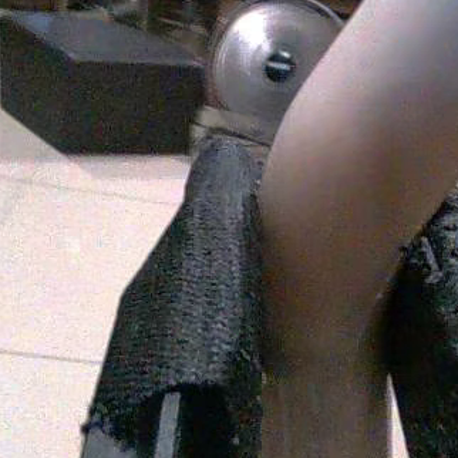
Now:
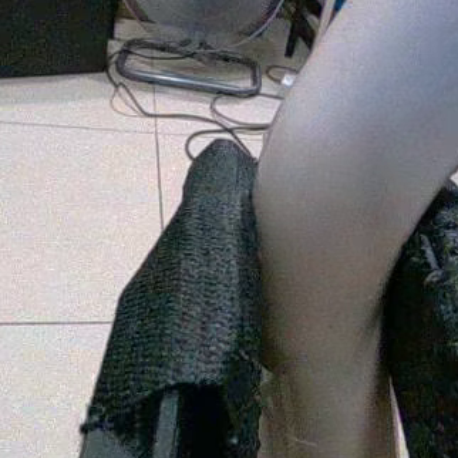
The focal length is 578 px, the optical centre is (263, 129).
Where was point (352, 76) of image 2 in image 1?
moved
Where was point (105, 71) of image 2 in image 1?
[190, 154]
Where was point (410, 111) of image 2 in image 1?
moved
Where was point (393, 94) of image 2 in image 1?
moved
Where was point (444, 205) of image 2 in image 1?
on the gripper
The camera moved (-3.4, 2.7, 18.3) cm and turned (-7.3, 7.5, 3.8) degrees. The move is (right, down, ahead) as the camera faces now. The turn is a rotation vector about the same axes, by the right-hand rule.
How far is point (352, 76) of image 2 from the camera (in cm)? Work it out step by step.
In image 1: it moved, so can't triangulate
Depth ≈ 6.7 cm
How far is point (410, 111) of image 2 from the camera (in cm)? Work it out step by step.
In image 1: it moved, so can't triangulate
Depth ≈ 6.4 cm
